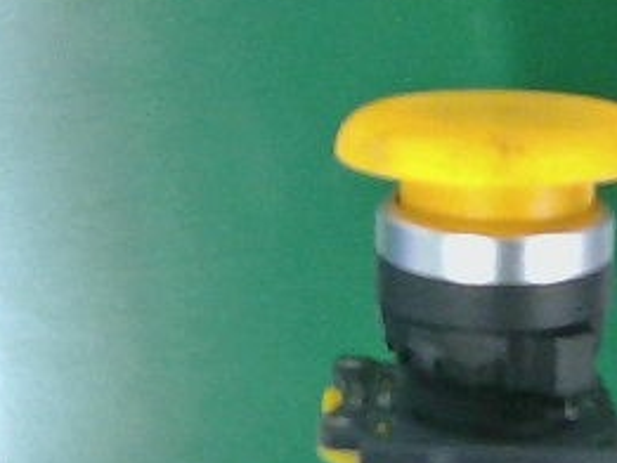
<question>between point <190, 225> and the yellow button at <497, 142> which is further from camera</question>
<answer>point <190, 225></answer>
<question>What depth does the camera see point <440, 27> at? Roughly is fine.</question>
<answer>22 cm</answer>
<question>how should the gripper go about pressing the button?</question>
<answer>push straight down on the cap</answer>
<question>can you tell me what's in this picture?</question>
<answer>a yellow push button with a silver collar and a black base, in front of a green background that fades to a pale shine on the left.</answer>
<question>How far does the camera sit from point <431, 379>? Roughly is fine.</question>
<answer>13 cm</answer>
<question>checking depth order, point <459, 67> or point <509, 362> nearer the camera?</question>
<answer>point <509, 362></answer>
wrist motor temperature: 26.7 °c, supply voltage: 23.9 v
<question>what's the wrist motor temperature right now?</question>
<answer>26.7 °c</answer>
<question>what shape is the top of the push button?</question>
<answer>a wide, rounded mushroom shape</answer>
